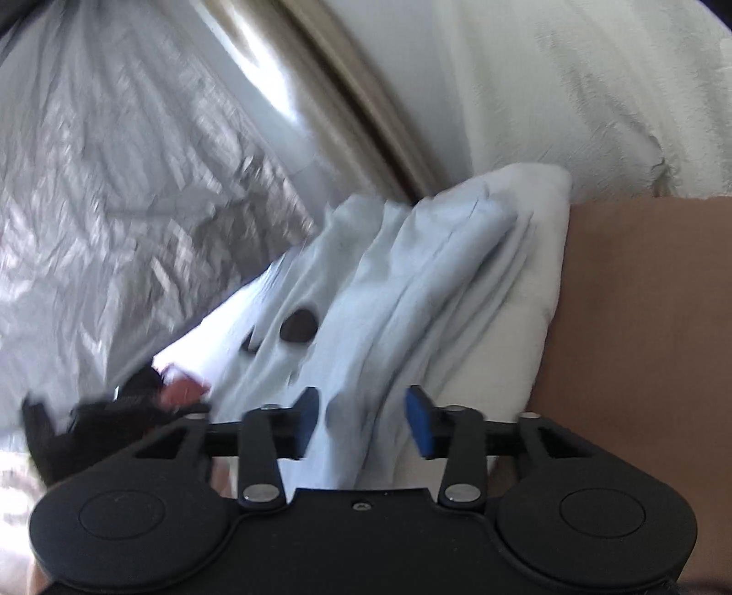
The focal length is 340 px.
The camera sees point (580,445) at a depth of 0.072 m.
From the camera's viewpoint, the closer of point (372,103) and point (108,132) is point (108,132).
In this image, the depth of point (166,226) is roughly 0.659 m.
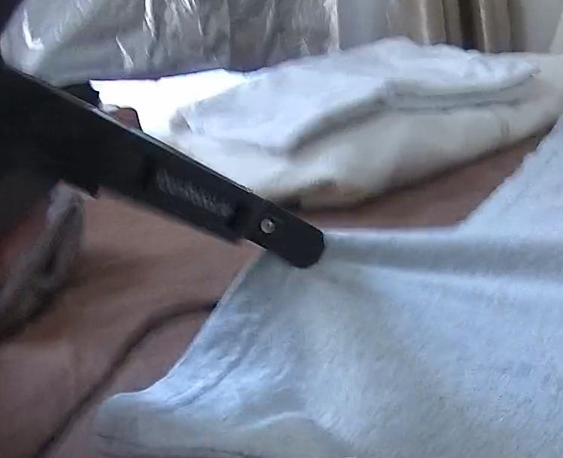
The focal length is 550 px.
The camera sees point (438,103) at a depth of 0.414 m.
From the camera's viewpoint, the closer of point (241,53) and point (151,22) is point (151,22).
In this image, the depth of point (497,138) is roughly 0.411 m.
